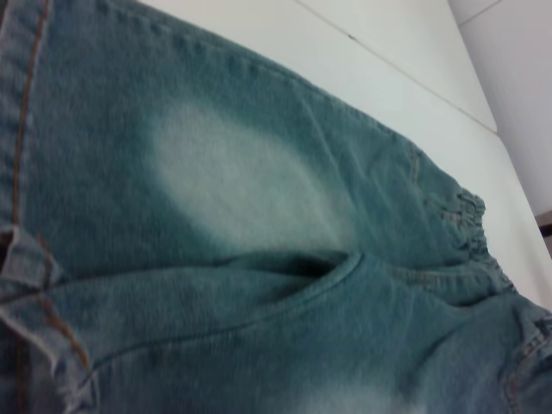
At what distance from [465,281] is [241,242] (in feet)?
0.757

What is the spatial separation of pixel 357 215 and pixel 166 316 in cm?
20.8

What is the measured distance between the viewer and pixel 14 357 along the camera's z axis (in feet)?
0.561

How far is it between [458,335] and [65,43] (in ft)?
1.081

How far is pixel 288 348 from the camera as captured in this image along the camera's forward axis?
0.257 metres

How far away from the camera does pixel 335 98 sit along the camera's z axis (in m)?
0.422

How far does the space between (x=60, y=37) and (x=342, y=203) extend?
0.695ft

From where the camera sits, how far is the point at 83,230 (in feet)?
0.707

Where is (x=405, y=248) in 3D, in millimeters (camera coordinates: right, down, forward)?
(109, 31, 422)

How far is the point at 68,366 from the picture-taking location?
0.586 feet

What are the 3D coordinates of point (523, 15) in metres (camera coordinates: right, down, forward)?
(0.436, -0.334, 0.910)

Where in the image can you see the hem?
[26,285]

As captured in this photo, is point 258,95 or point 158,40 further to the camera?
point 258,95

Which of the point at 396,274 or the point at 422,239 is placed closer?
the point at 396,274

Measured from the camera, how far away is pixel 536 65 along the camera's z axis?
0.890m

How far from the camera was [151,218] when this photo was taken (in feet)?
0.800

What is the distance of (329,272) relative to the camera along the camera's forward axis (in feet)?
0.969
